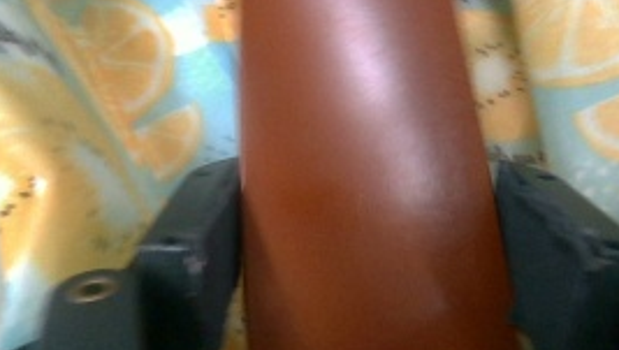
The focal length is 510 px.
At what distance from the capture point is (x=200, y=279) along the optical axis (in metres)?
0.07

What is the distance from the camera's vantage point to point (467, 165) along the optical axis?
9.2 cm

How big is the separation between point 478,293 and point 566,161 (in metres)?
0.04

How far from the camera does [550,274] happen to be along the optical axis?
0.242 feet

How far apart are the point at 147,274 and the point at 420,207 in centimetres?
4.6

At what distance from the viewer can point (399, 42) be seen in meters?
0.10

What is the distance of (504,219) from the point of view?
89 millimetres

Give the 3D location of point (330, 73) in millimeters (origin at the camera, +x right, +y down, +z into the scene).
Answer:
(4, -19, 96)

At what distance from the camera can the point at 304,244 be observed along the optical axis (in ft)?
0.28

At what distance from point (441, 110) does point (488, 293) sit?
0.113 ft

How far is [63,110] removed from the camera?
0.305 feet

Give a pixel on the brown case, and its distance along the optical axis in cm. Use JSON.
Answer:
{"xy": [360, 73], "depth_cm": 9.6}

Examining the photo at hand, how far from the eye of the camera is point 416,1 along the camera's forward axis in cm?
10.4

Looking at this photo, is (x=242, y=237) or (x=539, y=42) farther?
(x=539, y=42)

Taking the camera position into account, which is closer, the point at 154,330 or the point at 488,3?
the point at 154,330

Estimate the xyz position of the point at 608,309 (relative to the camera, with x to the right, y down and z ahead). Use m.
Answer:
(0.040, 0.018, 0.067)

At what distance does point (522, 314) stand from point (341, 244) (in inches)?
1.25

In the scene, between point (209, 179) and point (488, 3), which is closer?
point (209, 179)
